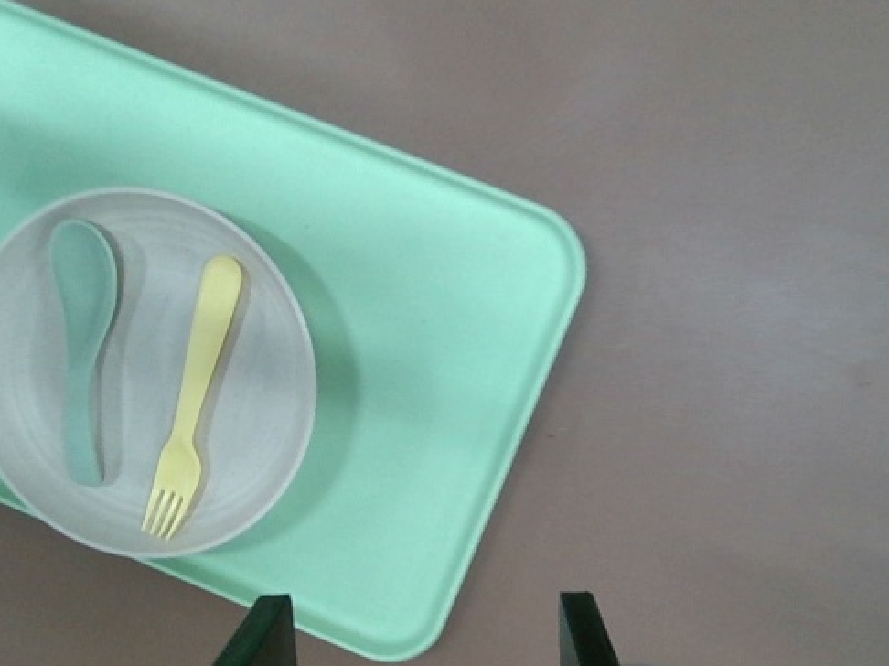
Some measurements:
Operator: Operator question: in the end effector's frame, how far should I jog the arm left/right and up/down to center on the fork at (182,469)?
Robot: 15.1 cm to the left, 2.5 cm down
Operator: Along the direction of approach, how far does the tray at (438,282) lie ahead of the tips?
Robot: 22.4 cm
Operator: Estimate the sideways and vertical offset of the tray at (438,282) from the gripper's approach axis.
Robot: 0.6 cm to the left, 7.9 cm up
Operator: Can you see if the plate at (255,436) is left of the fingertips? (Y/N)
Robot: Y
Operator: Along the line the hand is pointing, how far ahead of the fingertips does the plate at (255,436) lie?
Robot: 23.6 cm
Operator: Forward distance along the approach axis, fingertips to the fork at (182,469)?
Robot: 23.5 cm
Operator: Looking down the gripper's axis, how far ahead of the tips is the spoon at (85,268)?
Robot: 22.5 cm
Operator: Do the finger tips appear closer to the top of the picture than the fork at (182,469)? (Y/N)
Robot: N
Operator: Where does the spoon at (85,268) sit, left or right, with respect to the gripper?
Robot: Left
